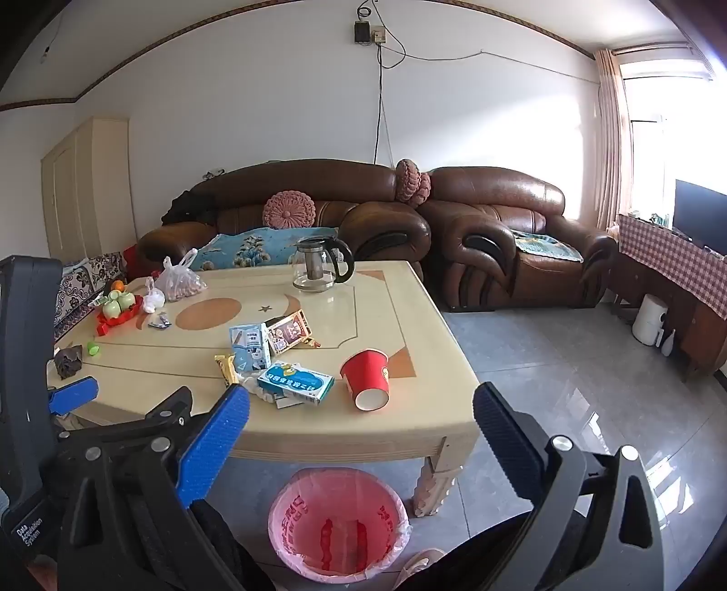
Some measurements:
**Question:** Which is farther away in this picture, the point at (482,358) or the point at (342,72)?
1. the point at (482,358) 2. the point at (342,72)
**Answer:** 2

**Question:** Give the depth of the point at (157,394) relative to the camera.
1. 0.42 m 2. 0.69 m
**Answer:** 1

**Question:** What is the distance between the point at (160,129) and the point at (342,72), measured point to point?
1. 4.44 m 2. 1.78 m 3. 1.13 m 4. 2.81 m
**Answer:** 2

